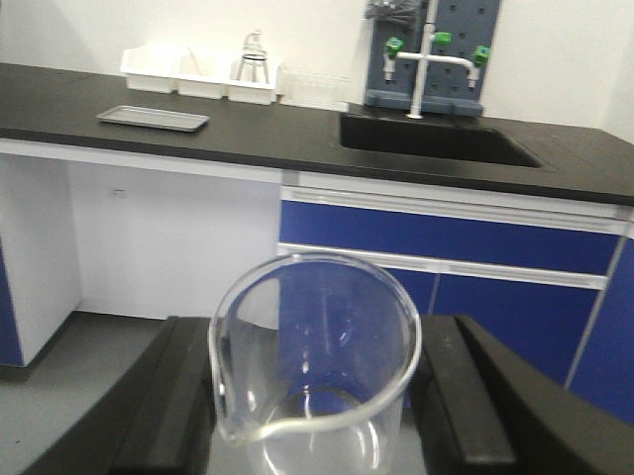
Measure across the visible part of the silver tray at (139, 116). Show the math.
Actual size ~ 24.7 cm
Endpoints: (104, 112), (203, 124)
Size in pixels = sqrt((203 - 104)**2 + (124 - 112)**2) = 100 px
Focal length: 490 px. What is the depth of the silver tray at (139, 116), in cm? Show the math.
Distance from the camera = focal length * actual size / size in pixels = 490 * 24.7 / 100 = 121.0 cm
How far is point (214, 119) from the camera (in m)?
1.311
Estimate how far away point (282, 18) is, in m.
1.644
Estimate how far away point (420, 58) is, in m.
1.524
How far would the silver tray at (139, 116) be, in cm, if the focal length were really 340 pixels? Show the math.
Distance from the camera = focal length * actual size / size in pixels = 340 * 24.7 / 100 = 84.0 cm
